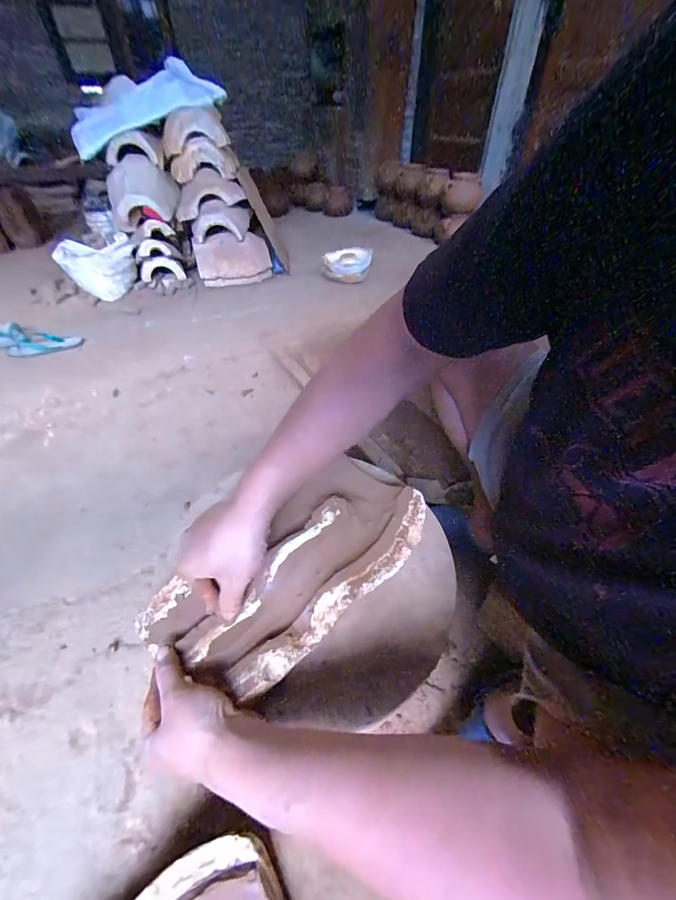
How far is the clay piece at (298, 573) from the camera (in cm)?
43.2
